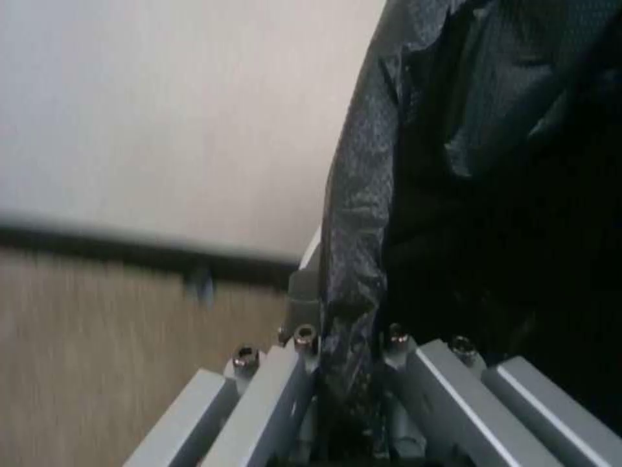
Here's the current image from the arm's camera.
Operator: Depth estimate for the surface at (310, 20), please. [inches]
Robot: About 11.7 inches from the camera.
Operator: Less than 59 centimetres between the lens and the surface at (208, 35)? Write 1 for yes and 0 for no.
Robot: 1
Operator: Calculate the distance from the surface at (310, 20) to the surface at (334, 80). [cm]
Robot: Looks like 5.2 centimetres.
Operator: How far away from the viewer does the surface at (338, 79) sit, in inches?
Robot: Depth: 13.1 inches.
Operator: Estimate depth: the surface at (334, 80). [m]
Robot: 0.333 metres or so.
